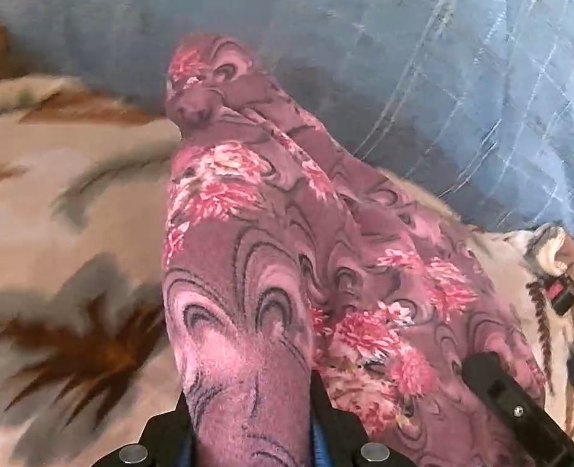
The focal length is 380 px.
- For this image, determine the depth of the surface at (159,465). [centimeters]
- Estimated at 7.0 cm.
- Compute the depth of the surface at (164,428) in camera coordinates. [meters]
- That's 0.082 m.
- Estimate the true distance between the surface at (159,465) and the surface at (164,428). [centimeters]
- It comes to 1.3 cm.
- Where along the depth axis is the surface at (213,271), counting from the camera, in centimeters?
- 10.3 cm.
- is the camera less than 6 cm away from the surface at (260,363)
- no
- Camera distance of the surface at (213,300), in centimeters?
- About 9.8 cm.
